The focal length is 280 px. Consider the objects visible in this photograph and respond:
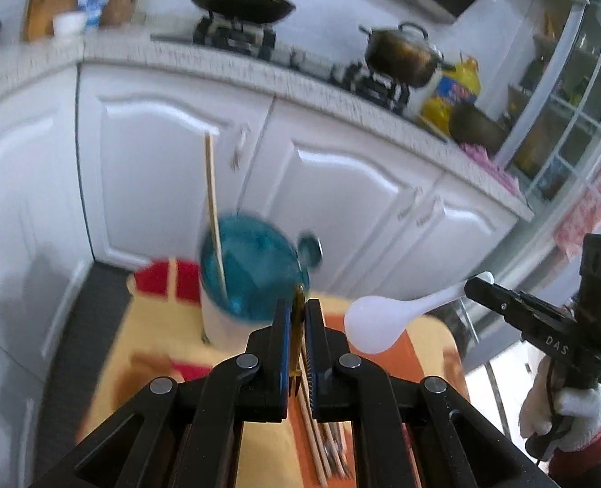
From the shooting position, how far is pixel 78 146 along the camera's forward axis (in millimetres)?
487

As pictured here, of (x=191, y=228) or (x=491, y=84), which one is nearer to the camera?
(x=191, y=228)

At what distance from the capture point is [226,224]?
294mm

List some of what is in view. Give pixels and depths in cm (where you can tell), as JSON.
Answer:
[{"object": "pot", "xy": [402, 55], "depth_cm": 59.6}, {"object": "white spoon", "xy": [382, 322]}, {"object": "oil bottle", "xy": [454, 95], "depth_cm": 82.7}, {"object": "gold-coloured utensil", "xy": [299, 331]}]

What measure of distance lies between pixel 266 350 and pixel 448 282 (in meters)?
1.072

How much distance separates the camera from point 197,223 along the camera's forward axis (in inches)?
27.25

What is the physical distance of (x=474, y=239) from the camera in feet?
2.640

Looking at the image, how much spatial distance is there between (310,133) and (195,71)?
265 mm

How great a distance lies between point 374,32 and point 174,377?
3.024 feet

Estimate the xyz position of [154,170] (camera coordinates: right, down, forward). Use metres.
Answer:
(-0.341, -0.173, 0.569)

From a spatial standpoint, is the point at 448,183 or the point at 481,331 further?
the point at 481,331

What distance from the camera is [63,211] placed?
50.2 centimetres

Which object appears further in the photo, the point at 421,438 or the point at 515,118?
the point at 515,118

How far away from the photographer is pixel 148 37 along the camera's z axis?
40.5cm

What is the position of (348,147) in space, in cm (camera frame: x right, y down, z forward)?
(10.5, -20.9, 57.0)

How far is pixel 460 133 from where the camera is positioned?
2.496ft

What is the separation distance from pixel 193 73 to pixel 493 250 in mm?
1142

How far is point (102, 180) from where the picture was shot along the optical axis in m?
0.567
